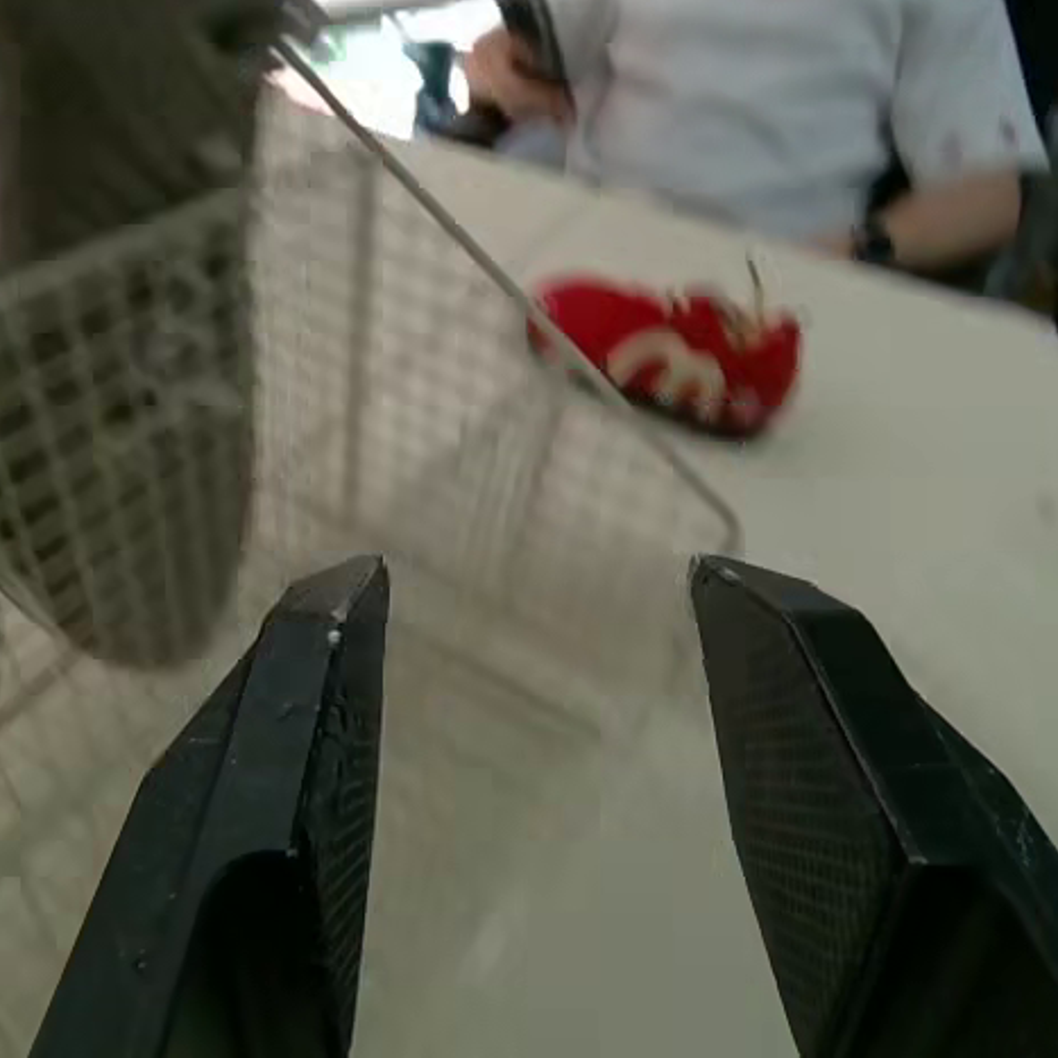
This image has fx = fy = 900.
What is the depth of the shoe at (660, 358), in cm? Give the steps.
Physical size ~ 5.9 cm
Opposite edges: (649, 406), (676, 298)
Apparent size = sqrt((676 - 649)**2 + (406 - 298)**2) = 111 px
Distance from the camera = focal length * physical size / apparent size = 900 * 5.9 / 111 = 47.8 cm
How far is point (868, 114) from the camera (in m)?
0.916
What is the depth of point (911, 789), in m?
0.061
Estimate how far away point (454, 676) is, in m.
0.357
